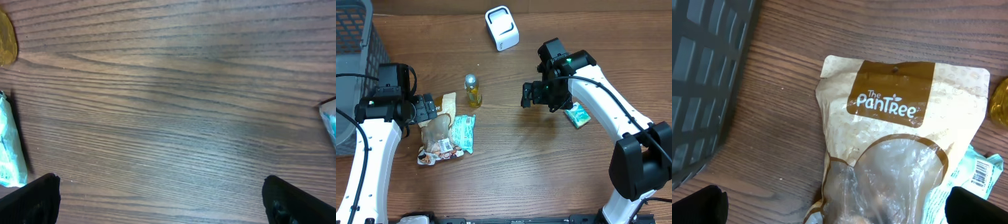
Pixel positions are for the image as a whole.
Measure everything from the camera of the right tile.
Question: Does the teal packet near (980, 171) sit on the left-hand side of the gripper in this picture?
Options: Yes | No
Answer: No

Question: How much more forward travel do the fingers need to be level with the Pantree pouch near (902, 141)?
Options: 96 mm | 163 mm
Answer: 96 mm

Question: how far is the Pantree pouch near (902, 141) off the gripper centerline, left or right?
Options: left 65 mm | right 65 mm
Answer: right 65 mm

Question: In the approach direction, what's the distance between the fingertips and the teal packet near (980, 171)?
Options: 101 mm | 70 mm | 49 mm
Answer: 101 mm

